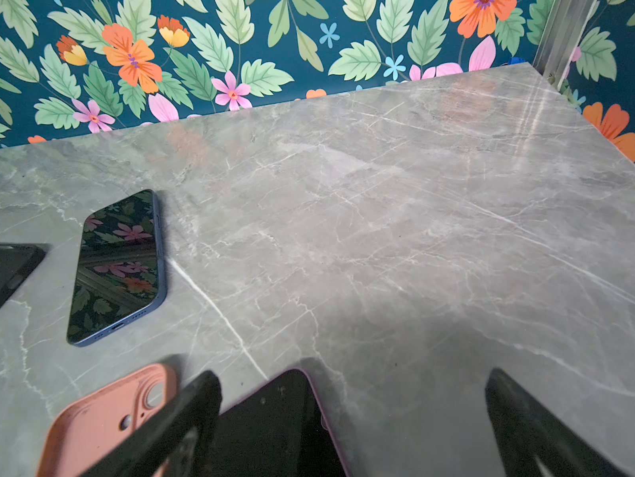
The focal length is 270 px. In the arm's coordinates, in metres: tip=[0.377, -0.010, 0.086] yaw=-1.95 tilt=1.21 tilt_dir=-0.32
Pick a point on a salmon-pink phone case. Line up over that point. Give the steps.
Salmon-pink phone case: pixel (100, 419)
Where the gripper would land: (366, 422)
Error right in the picture ≈ -0.164 m
Error up in the picture ≈ 0.006 m
Picture right, in the arm's axes = (cos(yaw), sin(yaw)) = (cos(-1.95), sin(-1.95)) = (-0.370, -0.929)
Picture up, in the arm's axes = (-sin(yaw), cos(yaw)) = (0.929, -0.370)
Move = error right * picture right + error up * picture up = -0.164 * (-0.370, -0.929) + 0.006 * (0.929, -0.370) = (0.066, 0.150) m
New position = tip + move = (0.377, -0.010) + (0.066, 0.150) = (0.443, 0.140) m
Distance to move = sqrt(0.066^2 + 0.150^2) = 0.164 m
Lined up before the move (within 0.02 m)? 0.164 >= 0.02, so no
